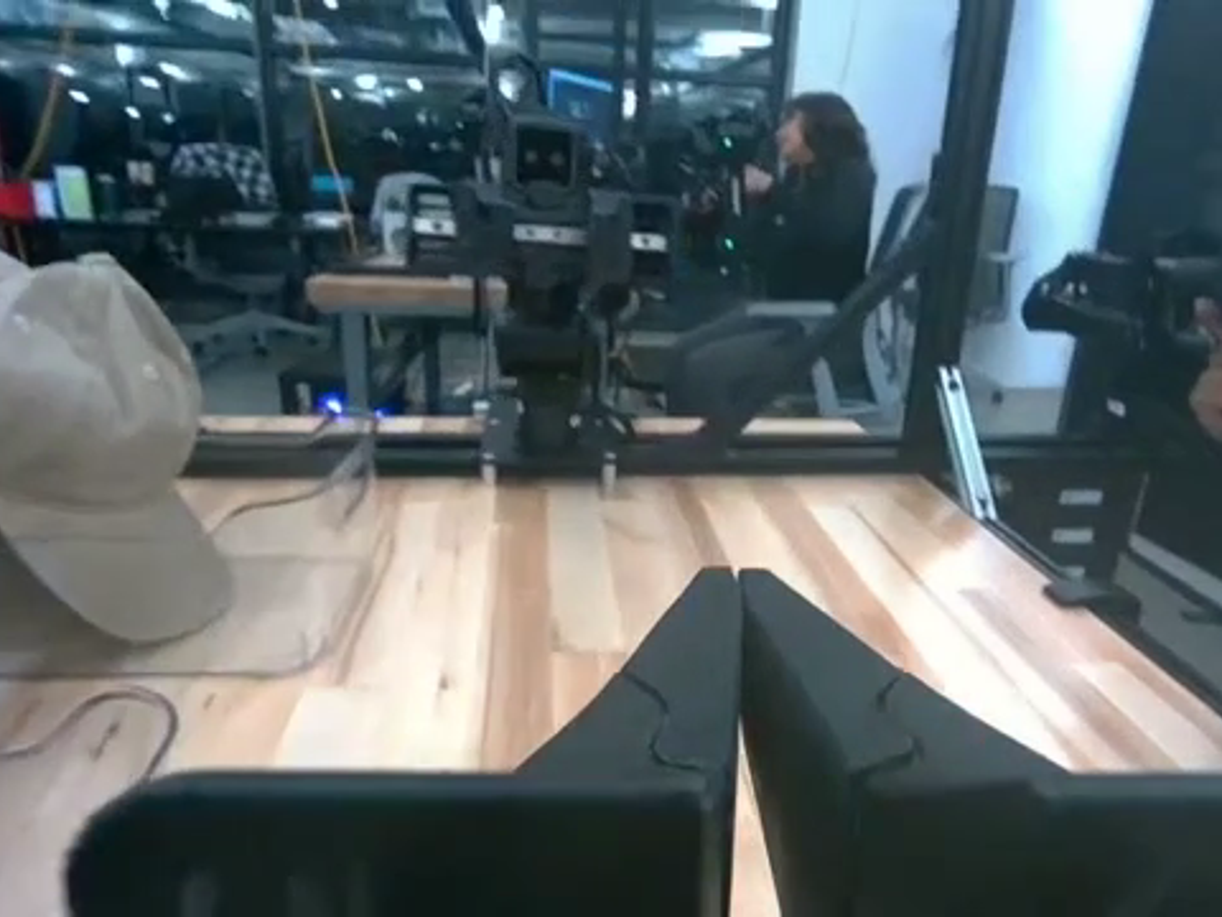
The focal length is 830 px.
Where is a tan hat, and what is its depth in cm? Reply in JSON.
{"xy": [24, 385], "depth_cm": 38.3}
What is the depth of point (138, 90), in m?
4.238
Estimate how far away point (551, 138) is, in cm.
57.5
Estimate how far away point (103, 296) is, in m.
0.445
